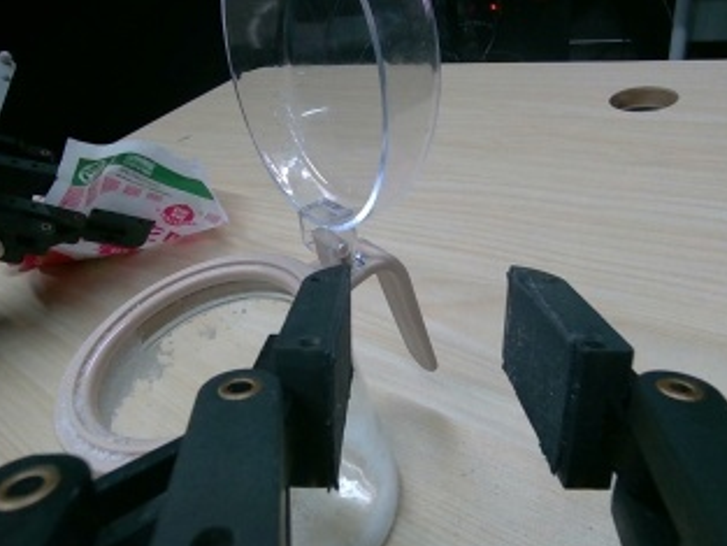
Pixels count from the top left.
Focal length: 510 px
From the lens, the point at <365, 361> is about twenty-five centimetres away.
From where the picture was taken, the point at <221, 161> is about forty-nine centimetres away.
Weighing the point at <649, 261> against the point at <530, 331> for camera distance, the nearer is the point at <530, 331>.
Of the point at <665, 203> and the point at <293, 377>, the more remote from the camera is the point at <665, 203>.
